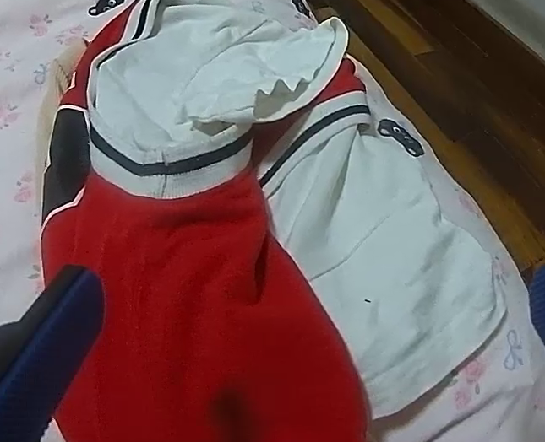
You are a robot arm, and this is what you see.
[request] does the point at (264,421) exceed 32 cm in distance from the camera
[reply] no
[request] For the point at (449,81) and the point at (242,370), whose distance to the camera is larger?
[reply] the point at (449,81)
[request] Is the point at (16,185) more in the foreground than the point at (370,234)?
[reply] no
[request] So how far away from us is the point at (140,146) in this picture in centimetres?
[reply] 23.5 cm
[request] Distance of the point at (330,201) from the lens in centimetres?
[reply] 24.0 cm
